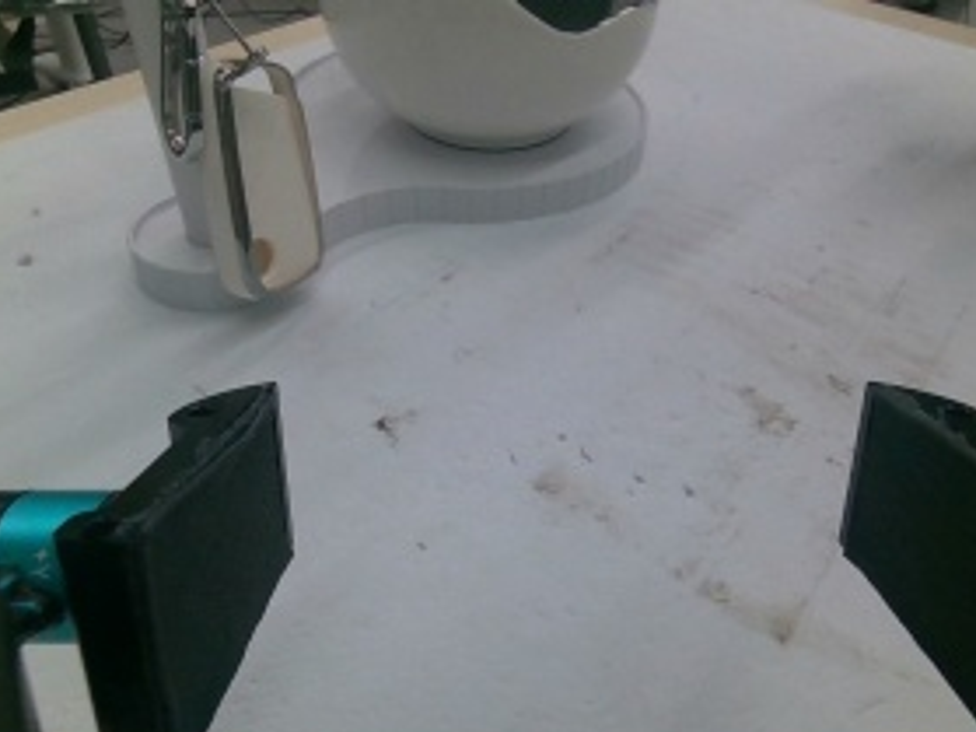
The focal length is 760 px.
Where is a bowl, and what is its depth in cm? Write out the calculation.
Location: (494, 71)
Edge pixels: (355, 75), (627, 75)
Apparent span = 627 - 355 = 272 px
Physical span ≈ 10.5 cm
Depth = focal length × physical span / apparent span = 760 × 10.5 / 272 = 29.3 cm
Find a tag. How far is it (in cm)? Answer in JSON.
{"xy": [267, 183], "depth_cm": 23.2}
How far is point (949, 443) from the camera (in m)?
0.088
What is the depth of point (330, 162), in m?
0.303
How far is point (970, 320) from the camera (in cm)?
27.4
